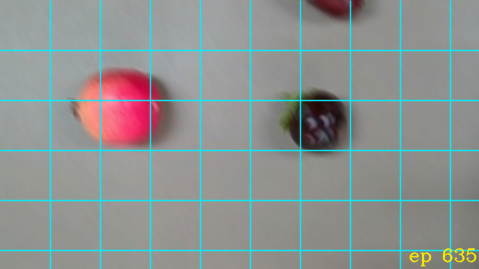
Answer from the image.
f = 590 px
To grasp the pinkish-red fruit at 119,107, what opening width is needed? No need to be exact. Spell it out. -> Nine centimetres
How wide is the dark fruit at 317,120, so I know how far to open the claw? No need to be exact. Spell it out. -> Six centimetres
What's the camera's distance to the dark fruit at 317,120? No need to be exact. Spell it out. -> Fifty-seven centimetres
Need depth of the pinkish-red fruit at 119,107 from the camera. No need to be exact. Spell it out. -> Fifty-six centimetres
